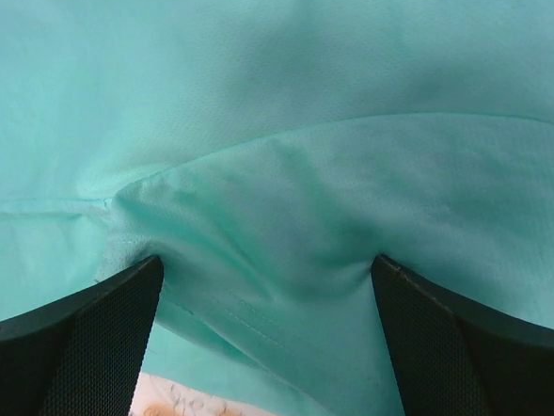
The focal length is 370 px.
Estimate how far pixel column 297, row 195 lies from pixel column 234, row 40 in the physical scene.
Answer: They're about 0.067 m apart.
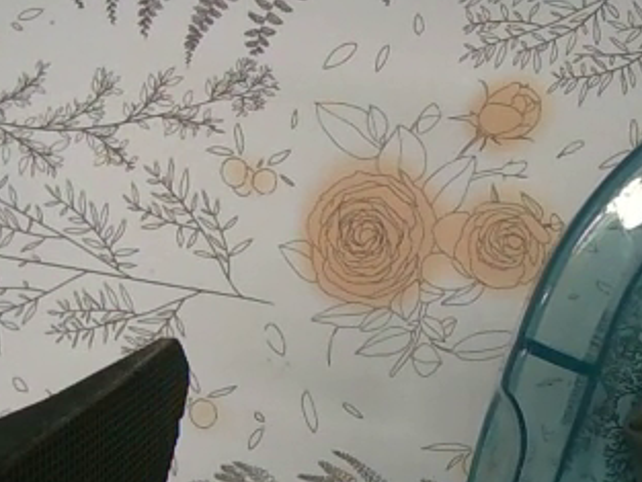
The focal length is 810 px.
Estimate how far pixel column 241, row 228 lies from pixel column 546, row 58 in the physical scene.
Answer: They're about 0.108 m apart.
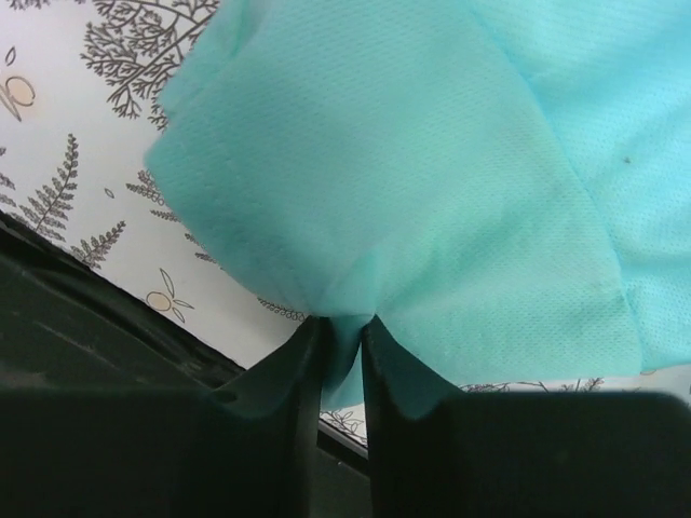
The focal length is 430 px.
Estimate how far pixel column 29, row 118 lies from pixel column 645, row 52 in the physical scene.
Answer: They're about 0.167 m apart.
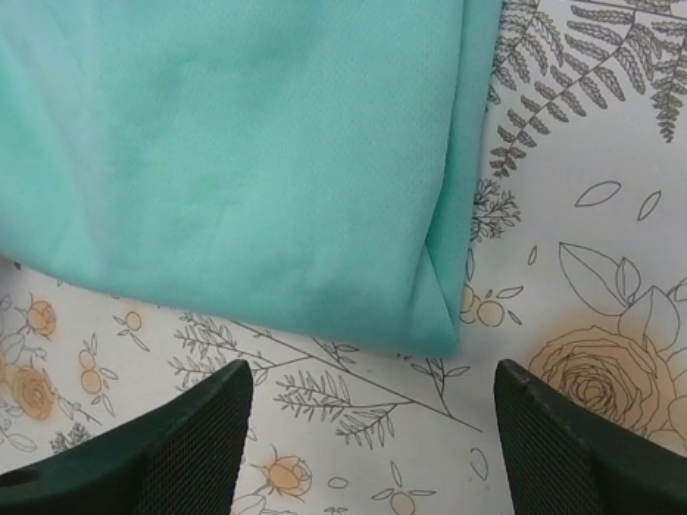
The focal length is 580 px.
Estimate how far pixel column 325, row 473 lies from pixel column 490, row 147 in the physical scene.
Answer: They're about 0.127 m apart.
